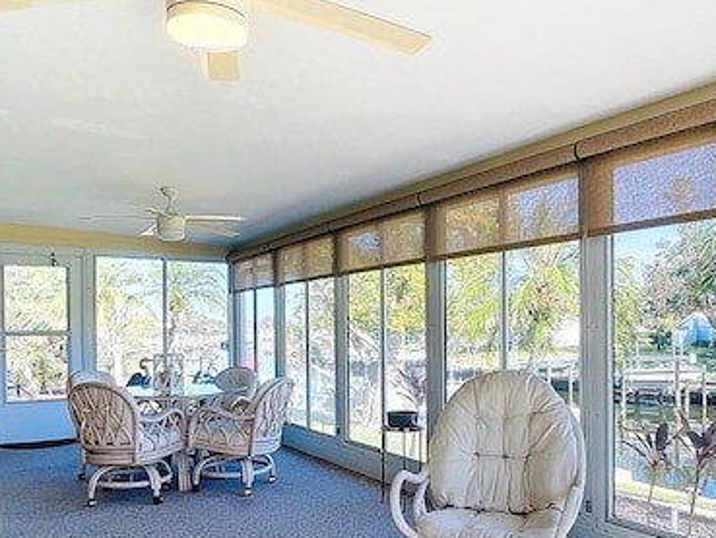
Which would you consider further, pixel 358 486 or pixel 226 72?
pixel 358 486

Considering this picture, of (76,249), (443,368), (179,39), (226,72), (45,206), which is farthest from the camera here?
(76,249)

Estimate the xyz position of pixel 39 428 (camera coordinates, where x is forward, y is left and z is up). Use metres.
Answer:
(7.49, 3.66, -1.87)

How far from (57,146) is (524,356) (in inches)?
130

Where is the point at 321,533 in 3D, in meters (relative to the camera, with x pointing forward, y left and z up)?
(3.95, 0.23, -1.71)

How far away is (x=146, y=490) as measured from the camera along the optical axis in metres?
5.22

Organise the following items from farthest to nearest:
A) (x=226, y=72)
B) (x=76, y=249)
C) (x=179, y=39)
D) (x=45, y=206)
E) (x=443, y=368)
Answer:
(x=76, y=249) > (x=45, y=206) > (x=443, y=368) > (x=226, y=72) > (x=179, y=39)

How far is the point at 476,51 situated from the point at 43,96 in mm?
2156

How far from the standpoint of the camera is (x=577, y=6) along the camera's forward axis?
228cm

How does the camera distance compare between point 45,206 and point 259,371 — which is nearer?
point 45,206

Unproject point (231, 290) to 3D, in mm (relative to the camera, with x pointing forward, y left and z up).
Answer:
(8677, 1678, -317)

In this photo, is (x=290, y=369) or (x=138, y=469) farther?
(x=290, y=369)

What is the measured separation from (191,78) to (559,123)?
1.97 m

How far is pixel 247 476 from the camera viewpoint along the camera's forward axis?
500 centimetres

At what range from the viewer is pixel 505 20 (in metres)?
2.40

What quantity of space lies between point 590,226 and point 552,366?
934 mm

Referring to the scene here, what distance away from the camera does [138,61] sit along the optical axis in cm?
291

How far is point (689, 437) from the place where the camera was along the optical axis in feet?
10.0

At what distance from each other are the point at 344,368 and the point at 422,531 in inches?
129

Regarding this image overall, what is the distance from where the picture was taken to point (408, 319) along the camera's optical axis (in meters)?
5.22

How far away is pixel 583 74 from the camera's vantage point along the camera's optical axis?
9.44 feet

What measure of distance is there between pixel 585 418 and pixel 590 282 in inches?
31.1

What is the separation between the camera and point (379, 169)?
15.3ft
